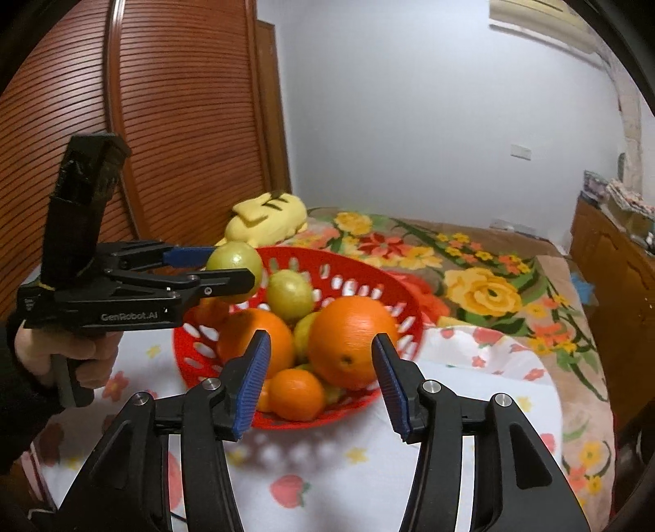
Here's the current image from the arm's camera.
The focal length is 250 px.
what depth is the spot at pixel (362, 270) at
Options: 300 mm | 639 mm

300 mm

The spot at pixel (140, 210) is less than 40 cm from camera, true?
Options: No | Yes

No

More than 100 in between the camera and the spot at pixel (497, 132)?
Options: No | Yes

No

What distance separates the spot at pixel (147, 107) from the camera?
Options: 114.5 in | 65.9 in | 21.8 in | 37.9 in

21.8 in

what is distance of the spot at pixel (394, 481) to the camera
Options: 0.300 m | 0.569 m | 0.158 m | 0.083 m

0.158 m

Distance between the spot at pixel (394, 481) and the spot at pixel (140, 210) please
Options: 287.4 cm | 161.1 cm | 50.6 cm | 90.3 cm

90.3 cm

